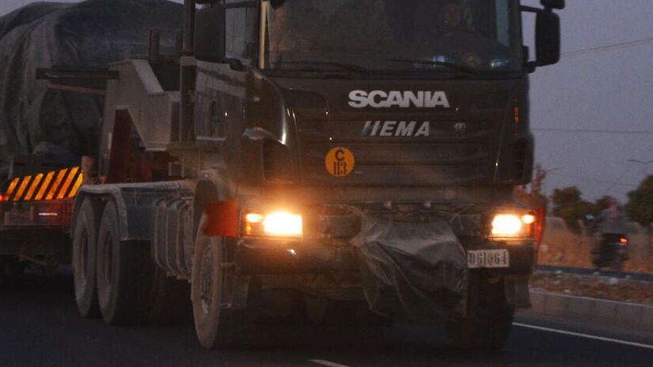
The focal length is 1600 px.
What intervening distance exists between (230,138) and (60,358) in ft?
7.62

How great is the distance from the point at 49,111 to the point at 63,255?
6.07 feet

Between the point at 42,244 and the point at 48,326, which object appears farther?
the point at 42,244

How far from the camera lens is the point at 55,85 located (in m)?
19.8

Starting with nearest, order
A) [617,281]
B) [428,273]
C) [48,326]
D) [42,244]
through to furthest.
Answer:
1. [428,273]
2. [48,326]
3. [42,244]
4. [617,281]

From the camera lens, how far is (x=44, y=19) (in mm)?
20830

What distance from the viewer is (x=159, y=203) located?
1570 centimetres

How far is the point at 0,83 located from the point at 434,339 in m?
8.43

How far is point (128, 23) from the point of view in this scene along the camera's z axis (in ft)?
66.2

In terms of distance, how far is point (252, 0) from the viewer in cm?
1321

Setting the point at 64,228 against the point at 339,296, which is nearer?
the point at 339,296

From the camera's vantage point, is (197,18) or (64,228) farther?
(64,228)

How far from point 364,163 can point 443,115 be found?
0.76 m

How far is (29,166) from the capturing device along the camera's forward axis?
20.1 meters

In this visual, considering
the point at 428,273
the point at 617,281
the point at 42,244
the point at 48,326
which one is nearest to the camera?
the point at 428,273

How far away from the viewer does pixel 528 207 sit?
44.4ft

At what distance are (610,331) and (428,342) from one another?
3261mm

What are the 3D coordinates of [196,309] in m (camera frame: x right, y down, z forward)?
(-1.16, 1.12, 14.36)

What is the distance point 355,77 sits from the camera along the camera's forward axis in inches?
508

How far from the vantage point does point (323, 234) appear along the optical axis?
12.9 m

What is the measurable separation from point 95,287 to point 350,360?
16.0ft

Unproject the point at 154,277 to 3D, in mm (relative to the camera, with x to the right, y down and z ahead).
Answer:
(-1771, 969, 16550)

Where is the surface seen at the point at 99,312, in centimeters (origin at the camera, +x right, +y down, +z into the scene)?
(-249, 141, 1764)
